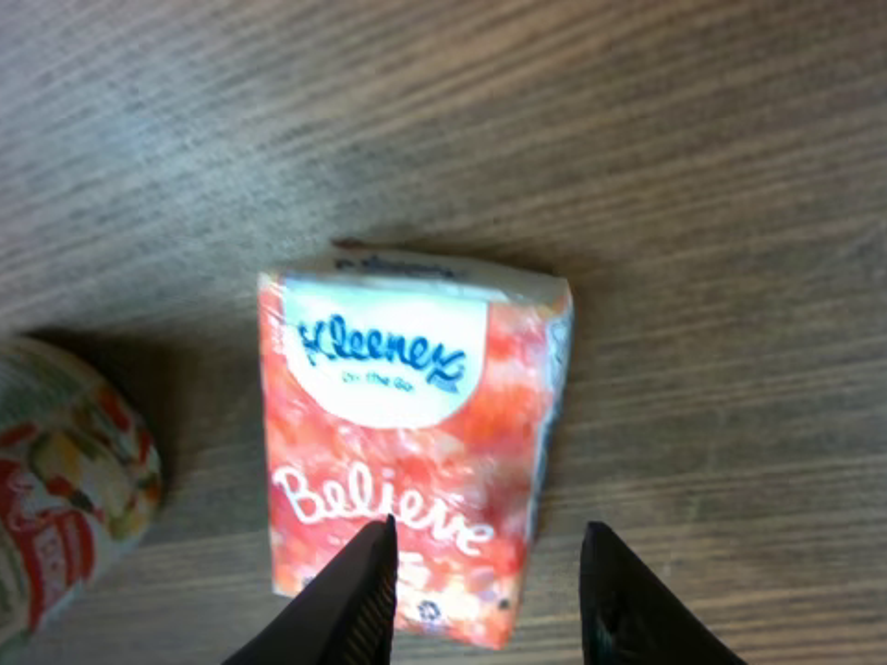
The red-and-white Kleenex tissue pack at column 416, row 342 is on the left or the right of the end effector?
left
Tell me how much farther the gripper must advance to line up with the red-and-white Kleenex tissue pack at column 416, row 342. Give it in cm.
2.1 centimetres
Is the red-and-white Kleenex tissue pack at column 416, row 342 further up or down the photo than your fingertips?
up
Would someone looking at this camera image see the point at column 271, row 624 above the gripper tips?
no
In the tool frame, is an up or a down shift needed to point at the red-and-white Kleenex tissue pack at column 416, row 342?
up
